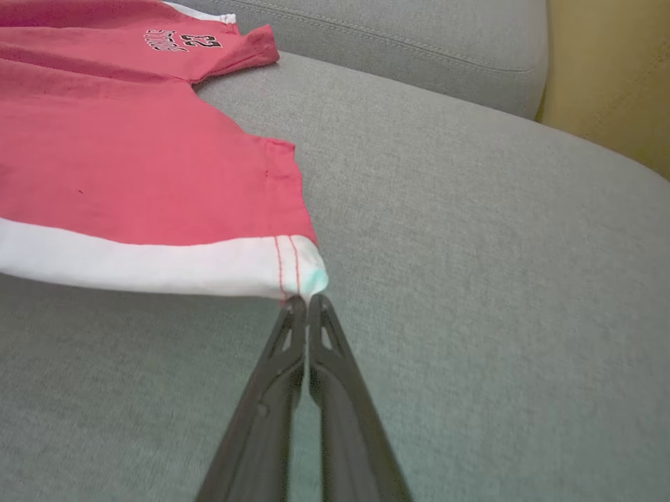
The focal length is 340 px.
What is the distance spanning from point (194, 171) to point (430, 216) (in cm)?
15.7

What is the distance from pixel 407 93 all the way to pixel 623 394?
277 mm

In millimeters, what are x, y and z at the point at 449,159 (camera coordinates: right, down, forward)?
(89, -72, 285)

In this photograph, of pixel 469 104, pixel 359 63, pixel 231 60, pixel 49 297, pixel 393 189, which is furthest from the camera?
pixel 359 63

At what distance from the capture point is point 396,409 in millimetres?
172

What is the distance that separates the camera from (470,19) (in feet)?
1.51

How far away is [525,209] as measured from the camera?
0.890ft

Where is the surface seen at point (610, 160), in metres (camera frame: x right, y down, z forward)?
(0.252, -0.083, 0.339)

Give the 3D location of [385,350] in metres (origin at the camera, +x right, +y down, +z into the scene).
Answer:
(0.027, 0.054, 0.186)

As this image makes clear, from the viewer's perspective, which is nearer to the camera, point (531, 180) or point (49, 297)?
point (49, 297)

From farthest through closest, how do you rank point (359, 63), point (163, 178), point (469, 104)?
point (359, 63)
point (469, 104)
point (163, 178)

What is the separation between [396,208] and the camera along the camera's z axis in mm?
242

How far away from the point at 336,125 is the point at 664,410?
28.8cm

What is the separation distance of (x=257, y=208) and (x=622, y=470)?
0.806 ft

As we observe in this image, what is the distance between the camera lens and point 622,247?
275 millimetres

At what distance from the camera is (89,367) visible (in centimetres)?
15.1

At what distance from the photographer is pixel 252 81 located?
29.6 cm

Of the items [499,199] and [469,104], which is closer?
[499,199]

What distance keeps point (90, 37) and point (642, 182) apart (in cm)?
49.1

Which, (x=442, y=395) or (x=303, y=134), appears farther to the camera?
(x=303, y=134)

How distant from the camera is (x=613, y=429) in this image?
19.3cm

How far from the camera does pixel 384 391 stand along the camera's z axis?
0.17m

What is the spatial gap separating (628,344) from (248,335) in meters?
0.24
